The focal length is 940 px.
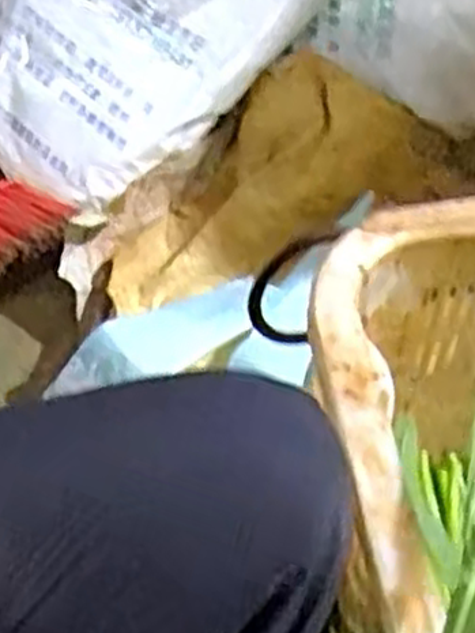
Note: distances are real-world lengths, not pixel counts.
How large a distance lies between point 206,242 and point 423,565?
0.571m

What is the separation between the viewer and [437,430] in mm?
704

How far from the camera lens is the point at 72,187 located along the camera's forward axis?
3.110 feet

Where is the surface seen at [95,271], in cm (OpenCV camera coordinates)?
(-13.5, -4.3, 88.5)

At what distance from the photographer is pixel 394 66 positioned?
3.116ft

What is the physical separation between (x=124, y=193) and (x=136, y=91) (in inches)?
4.32

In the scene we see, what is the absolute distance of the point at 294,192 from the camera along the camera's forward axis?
1.012 meters

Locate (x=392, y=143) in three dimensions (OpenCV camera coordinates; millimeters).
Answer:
(164, -184, 1001)

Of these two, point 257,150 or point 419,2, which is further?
point 257,150

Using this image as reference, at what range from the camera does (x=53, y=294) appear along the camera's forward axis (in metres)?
0.889

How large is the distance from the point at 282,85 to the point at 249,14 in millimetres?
94

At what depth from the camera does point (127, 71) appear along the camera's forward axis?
0.933 m

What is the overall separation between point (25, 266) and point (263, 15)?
1.115 ft

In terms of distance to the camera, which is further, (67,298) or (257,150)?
(257,150)

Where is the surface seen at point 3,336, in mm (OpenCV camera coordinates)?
(-227, 20, 903)

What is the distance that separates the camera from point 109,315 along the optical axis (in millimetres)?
823

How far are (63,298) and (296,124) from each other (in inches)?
12.27

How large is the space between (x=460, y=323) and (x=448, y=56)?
1.356 ft

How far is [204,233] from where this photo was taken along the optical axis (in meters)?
0.949

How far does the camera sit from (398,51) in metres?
0.937
